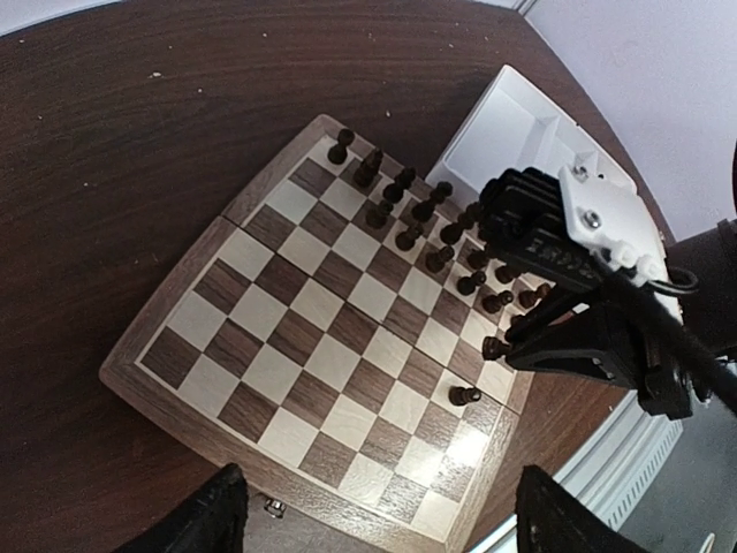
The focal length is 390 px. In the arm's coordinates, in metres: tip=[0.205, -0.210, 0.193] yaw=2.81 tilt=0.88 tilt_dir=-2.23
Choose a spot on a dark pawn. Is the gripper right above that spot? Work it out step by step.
Dark pawn: pixel (339, 152)
Spot straight below the gripper: (293, 458)
Gap right in the picture ≈ 0.014 m
Gap up in the picture ≈ 0.235 m
Picture right, in the arm's axes = (cos(yaw), sin(yaw)) = (cos(2.81), sin(2.81)) = (-0.946, 0.326)
Picture up, in the arm's axes = (-sin(yaw), cos(yaw)) = (-0.326, -0.946)
Move = gap right × picture right + gap up × picture up = 0.014 × (-0.946, 0.326) + 0.235 × (-0.326, -0.946) = (-0.090, -0.218) m
Goal = tip + move = (0.205, -0.210) + (-0.090, -0.218) = (0.115, -0.428) m
Length of the move = √((-0.090)² + (-0.218)²) = 0.236 m
Lined up (within 0.02 m)? 0.236 ≥ 0.02, so no
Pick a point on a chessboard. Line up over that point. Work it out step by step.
Chessboard: pixel (301, 350)
Spot straight below the gripper: (293, 458)
Gap right in the picture ≈ 0.002 m
Gap up in the picture ≈ 0.072 m
Picture right, in the arm's axes = (cos(yaw), sin(yaw)) = (cos(2.81), sin(2.81)) = (-0.946, 0.326)
Picture up, in the arm's axes = (-sin(yaw), cos(yaw)) = (-0.326, -0.946)
Move = gap right × picture right + gap up × picture up = 0.002 × (-0.946, 0.326) + 0.072 × (-0.326, -0.946) = (-0.025, -0.067) m
Goal = tip + move = (0.205, -0.210) + (-0.025, -0.067) = (0.180, -0.277) m
Length of the move = √((-0.025)² + (-0.067)²) = 0.072 m
Already lined up (within 0.02 m)? 0.072 ≥ 0.02, so no
